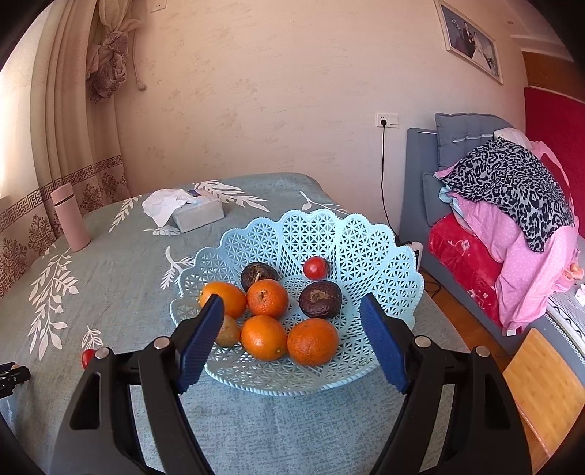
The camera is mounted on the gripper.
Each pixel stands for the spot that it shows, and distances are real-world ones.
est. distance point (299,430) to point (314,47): 138.5 cm.
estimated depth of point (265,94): 96.2 cm.
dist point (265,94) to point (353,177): 69.7 cm.
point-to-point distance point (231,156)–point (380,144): 88.1 cm.
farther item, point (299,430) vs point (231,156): Point (231,156).
